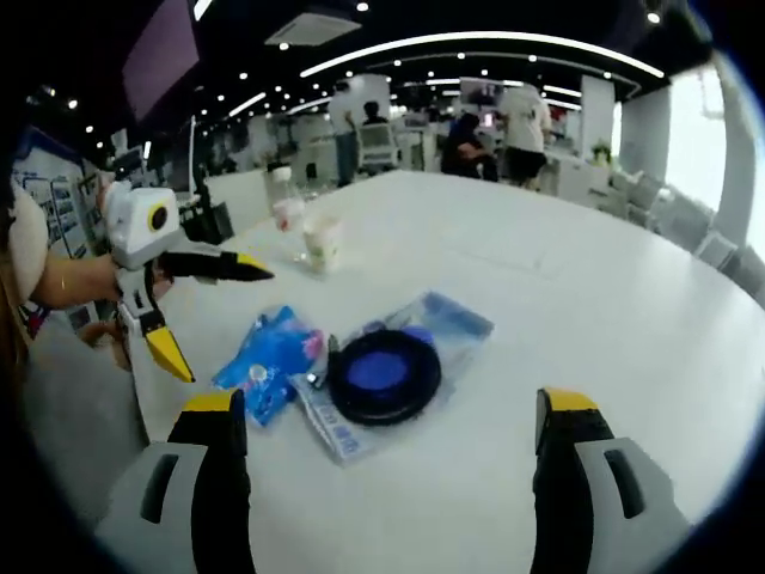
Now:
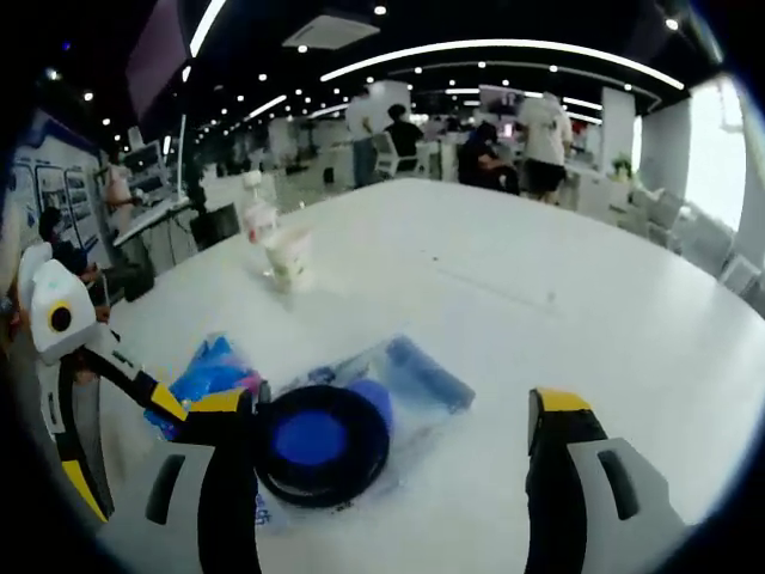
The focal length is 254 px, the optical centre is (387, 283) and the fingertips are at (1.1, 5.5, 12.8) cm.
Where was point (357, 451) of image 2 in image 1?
[417, 376]
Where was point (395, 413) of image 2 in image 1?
[438, 345]
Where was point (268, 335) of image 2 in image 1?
[316, 305]
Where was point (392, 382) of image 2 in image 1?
[431, 324]
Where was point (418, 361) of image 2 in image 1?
[449, 307]
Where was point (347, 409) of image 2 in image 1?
[403, 346]
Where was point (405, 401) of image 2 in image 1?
[444, 336]
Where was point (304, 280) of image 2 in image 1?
[336, 260]
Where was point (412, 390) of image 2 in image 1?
[448, 328]
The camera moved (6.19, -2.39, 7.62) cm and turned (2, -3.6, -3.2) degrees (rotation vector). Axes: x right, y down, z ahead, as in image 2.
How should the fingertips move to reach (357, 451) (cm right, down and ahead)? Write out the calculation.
In image 1: (417, 376)
Lens distortion: too large to triangulate
Estimated depth ≈ 14.9 cm
Right of the camera ≈ -2.1 cm
Down from the camera ≈ 11.8 cm
Offset = (right, down, depth) − fingertips = (-2.1, 11.8, 14.9) − (1.1, 5.5, 12.8) = (-3.2, 6.3, 2.1) cm
Is that point where the fingertips would close? no
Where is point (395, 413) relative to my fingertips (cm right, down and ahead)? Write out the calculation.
In image 1: (438, 345)
Lens distortion: small
With the camera's turn undone = (438, 345) rotated by (-2, 3.6, 3.2) degrees = (451, 359)
Shift in x = 451 − 395 = 56 px
Pixels from centre = 451 − 387 = 64 px
Depth = (focal length × move right − pixels from centre × move ahead) ÷ shift = (254 × 6.19 − 64 × 7.62) ÷ 56 = (1572.26 − 487.68) ÷ 56 = 1084.58 ÷ 56 = 19.4 cm
Right of the camera ≈ 0.6 cm
Down from the camera ≈ 11.0 cm
Offset = (right, down, depth) − fingertips = (0.6, 11.0, 19.4) − (1.1, 5.5, 12.8) = (-0.5, 5.5, 6.6) cm
Is that point where the fingertips would close? no
